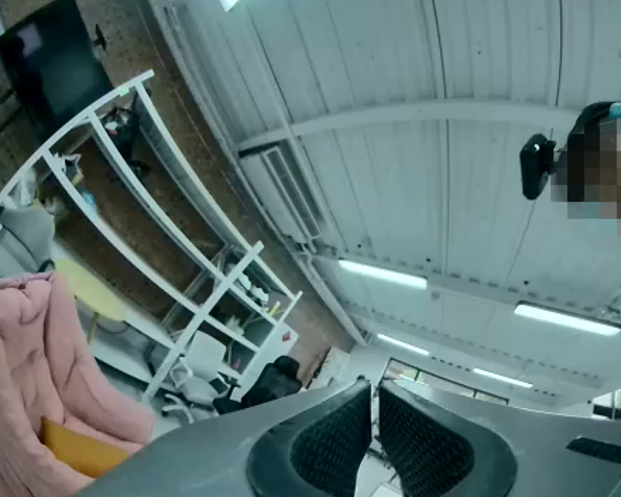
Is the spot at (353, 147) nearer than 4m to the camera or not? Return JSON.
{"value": true}
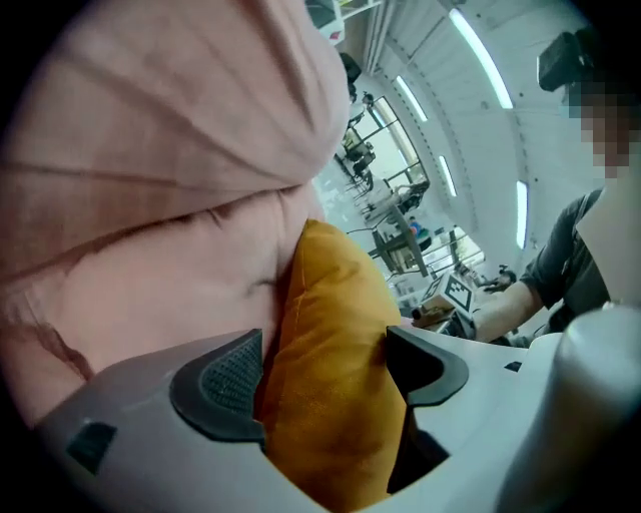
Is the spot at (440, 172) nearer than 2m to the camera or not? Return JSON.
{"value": false}
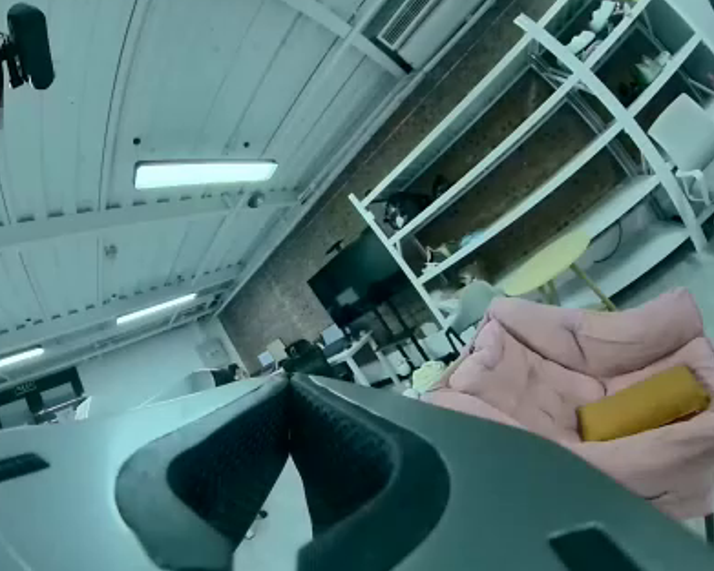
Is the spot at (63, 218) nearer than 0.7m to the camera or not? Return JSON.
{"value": false}
